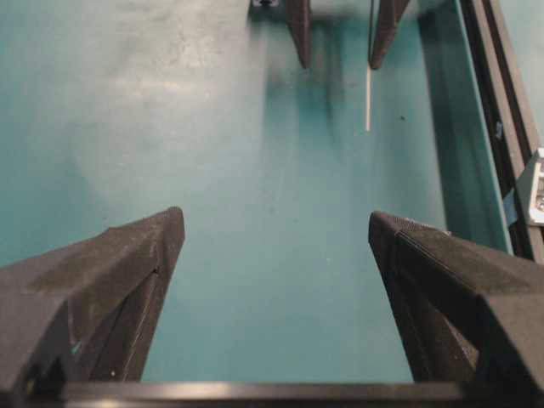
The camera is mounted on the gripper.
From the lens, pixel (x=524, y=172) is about 27.2 centimeters away.
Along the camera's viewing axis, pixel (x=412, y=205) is 31.9 centimeters out.
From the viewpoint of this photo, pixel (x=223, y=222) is 30.9 centimeters away.
